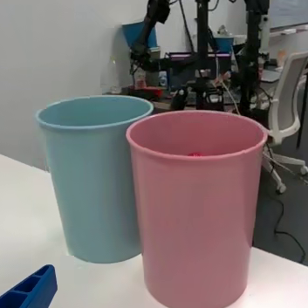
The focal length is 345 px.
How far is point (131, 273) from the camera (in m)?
0.507
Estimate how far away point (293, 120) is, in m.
2.467
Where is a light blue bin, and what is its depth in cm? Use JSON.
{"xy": [95, 176], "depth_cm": 45.7}
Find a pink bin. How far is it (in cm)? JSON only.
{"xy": [196, 210], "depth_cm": 36.3}
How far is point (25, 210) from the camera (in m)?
0.667
